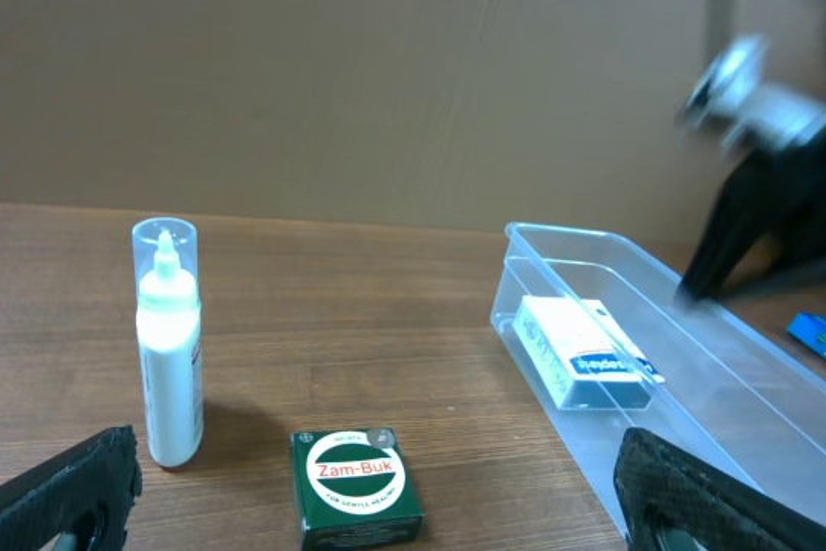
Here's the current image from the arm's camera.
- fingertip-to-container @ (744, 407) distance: 0.37 m
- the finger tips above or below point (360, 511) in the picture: above
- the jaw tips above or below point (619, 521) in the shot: above
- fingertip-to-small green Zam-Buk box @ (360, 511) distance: 0.18 m
